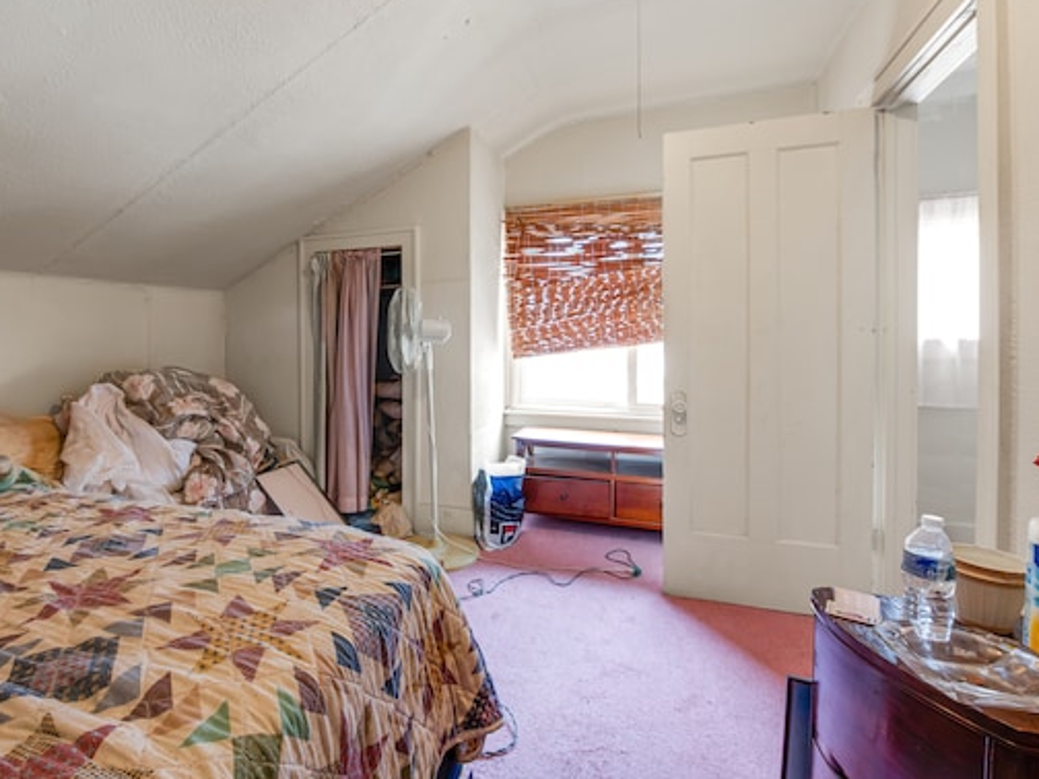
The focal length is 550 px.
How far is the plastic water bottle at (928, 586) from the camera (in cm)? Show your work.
Edges: (928, 514), (928, 642)
Actual size ≈ 22.1 cm
Size in pixels = 642 - 514 = 128 px
Depth = focal length · actual size / size in pixels = 550 · 22.1 / 128 = 95.0 cm
